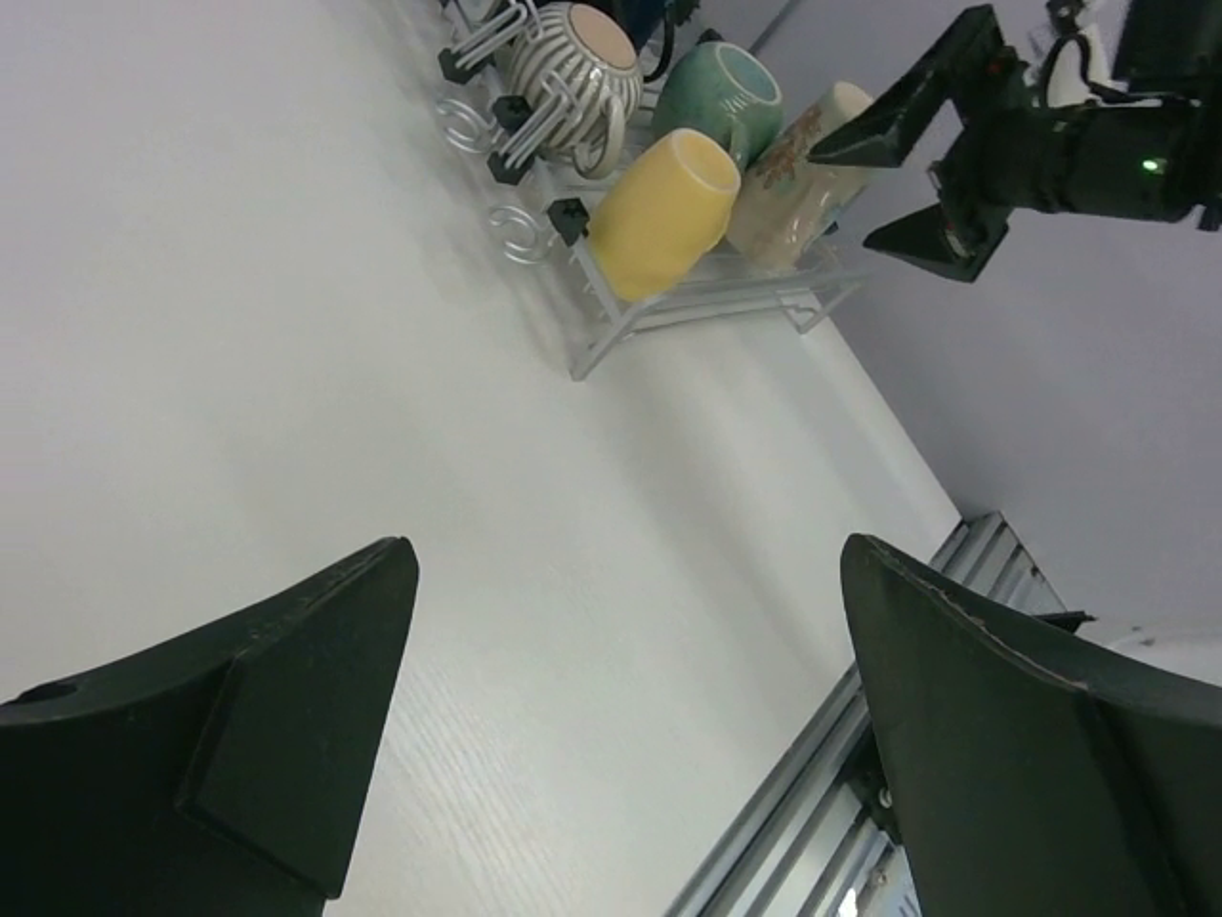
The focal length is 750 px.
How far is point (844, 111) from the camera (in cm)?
57.1
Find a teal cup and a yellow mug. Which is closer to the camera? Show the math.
Teal cup: pixel (718, 94), depth ~ 61.0 cm
Yellow mug: pixel (655, 224), depth ~ 49.1 cm
Compare the depths: 49.1 < 61.0
Closer to the camera: yellow mug
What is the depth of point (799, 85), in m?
0.753
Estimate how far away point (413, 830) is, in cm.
36.4
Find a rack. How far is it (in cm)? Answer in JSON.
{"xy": [489, 123], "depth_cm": 52.1}
